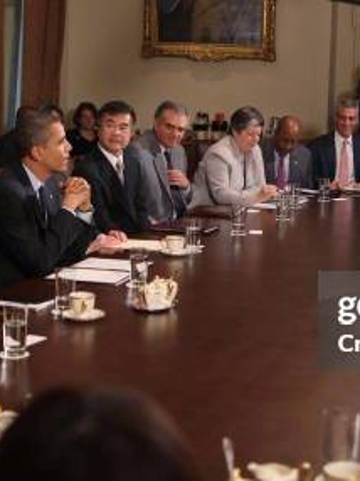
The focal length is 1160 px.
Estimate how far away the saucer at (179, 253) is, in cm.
423.4
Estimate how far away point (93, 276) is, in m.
3.707
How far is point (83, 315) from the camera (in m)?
3.064
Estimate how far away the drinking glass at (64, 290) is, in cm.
316.8
